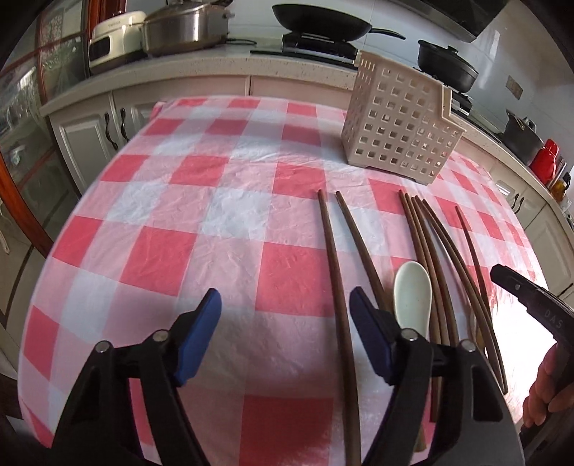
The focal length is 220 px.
Taking depth into account, the spot at (191,227) and the spot at (285,361) are 13.0 centimetres apart.
The spot at (228,157) is at a depth of 24.7 centimetres.
The spot at (309,421) is at a depth of 10.1 centimetres.
